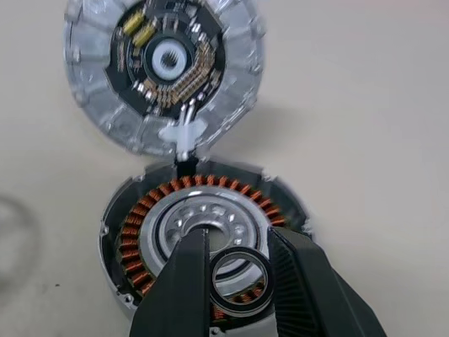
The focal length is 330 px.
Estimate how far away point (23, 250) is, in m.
0.164
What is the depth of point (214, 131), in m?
0.169
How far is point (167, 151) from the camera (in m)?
0.167
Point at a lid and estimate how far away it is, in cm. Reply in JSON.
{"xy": [164, 73], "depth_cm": 15.7}
